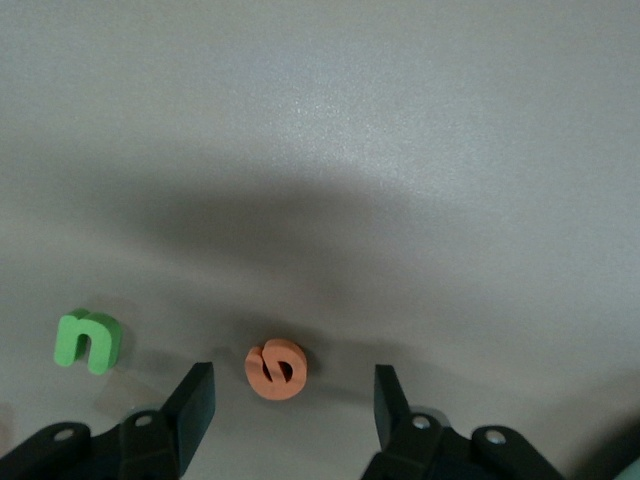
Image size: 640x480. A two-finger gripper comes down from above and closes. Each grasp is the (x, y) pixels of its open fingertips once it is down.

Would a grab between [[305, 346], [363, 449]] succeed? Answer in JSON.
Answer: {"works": false, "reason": "finger_hits_object"}

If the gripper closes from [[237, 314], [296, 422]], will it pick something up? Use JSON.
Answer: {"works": true}

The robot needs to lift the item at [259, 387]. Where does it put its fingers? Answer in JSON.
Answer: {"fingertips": [[221, 354], [329, 377]]}

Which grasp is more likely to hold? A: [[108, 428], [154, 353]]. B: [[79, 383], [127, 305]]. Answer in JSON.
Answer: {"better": "B", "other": "misses"}

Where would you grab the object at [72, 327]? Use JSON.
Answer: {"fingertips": [[41, 323], [145, 353]]}

